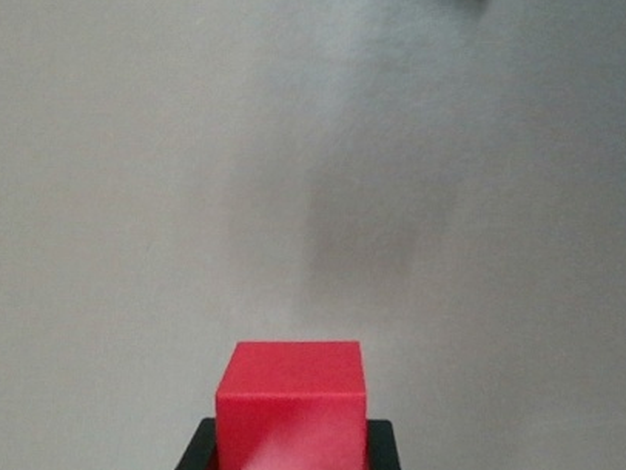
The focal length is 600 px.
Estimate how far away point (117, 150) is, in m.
0.243
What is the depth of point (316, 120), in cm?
23.6
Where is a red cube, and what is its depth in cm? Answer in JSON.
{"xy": [292, 429], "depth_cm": 13.6}
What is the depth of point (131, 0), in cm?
23.8
